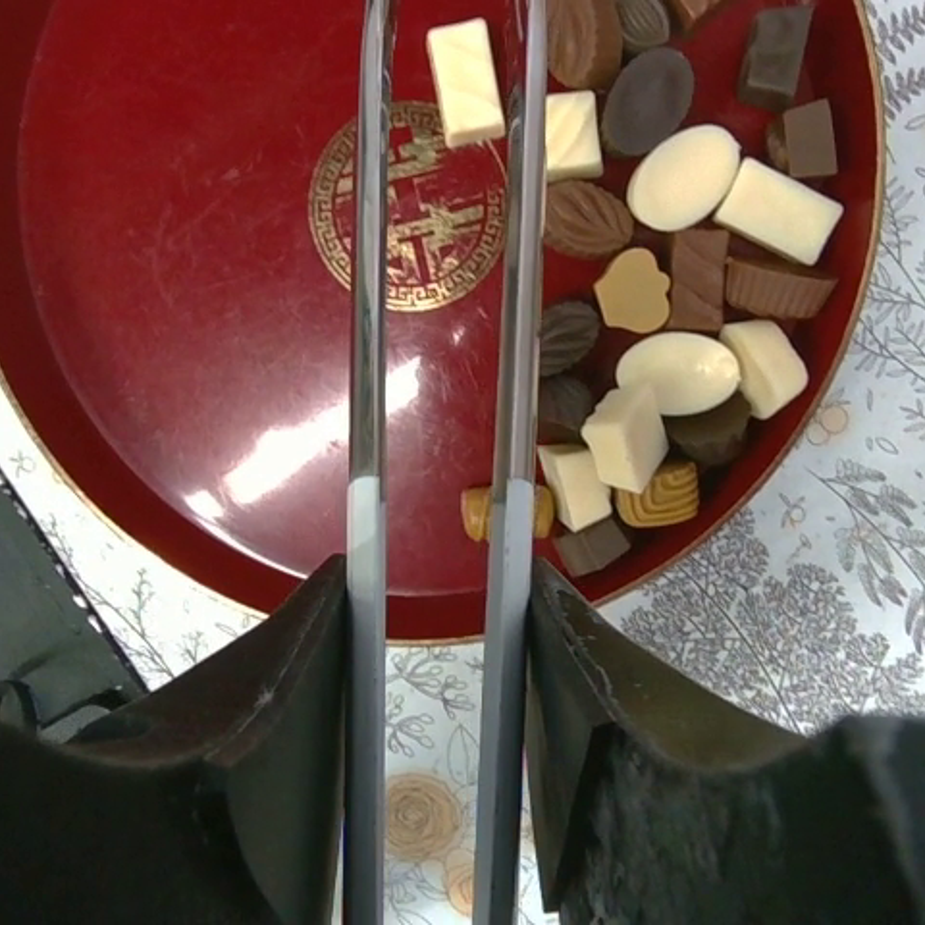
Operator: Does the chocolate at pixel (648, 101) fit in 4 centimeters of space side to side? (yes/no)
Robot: yes
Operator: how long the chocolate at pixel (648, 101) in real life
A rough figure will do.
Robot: 4 centimeters
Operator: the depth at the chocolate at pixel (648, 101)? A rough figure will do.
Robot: 26 centimeters
